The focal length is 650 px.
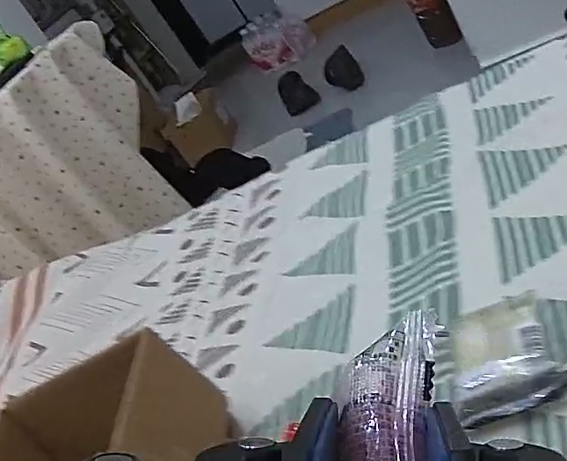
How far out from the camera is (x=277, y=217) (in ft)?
2.103

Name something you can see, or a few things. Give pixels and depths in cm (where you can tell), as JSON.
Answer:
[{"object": "pale wrapped snack", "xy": [497, 350], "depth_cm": 31.4}, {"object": "clear-wrapped purple snack", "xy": [377, 434]}, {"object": "box", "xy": [118, 415]}]

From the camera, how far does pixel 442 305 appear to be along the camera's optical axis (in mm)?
409

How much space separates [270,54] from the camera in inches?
106.31

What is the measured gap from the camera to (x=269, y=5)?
3.319m

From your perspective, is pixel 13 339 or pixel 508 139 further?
pixel 13 339

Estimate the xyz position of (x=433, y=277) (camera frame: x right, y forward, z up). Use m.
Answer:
(0.101, 0.435, -0.032)

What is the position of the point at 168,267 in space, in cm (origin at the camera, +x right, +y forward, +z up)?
(-13.0, 73.0, -4.0)

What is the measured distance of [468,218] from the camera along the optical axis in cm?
45.9

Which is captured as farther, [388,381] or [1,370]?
[1,370]

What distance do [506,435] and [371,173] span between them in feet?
1.133

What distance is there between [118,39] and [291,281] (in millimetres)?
3102

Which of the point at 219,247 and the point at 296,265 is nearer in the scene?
the point at 296,265

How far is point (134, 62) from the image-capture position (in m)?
3.322

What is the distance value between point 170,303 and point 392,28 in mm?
1934

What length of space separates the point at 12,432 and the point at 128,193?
70.8 centimetres

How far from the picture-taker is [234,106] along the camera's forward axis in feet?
8.832

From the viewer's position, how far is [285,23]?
266.9 centimetres
